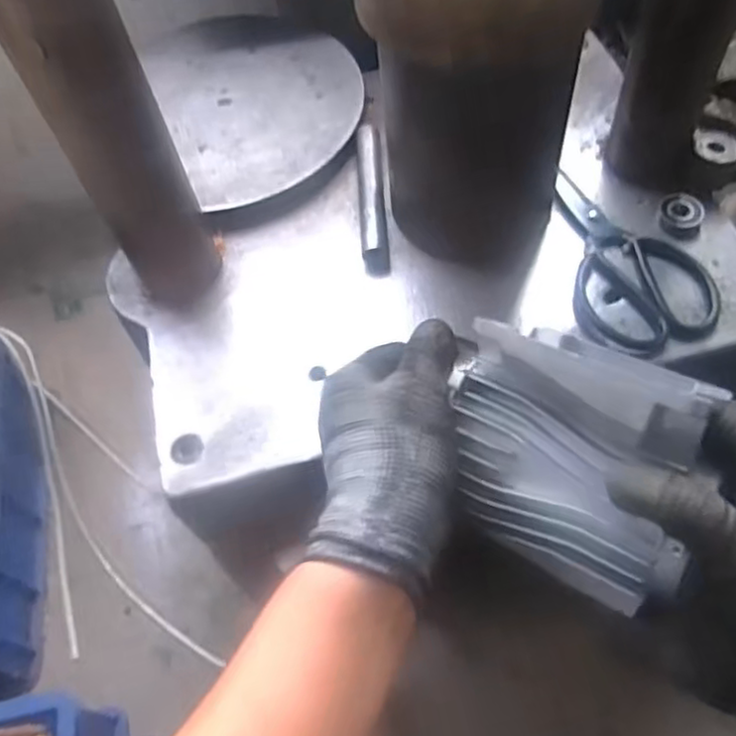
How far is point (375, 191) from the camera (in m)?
0.578
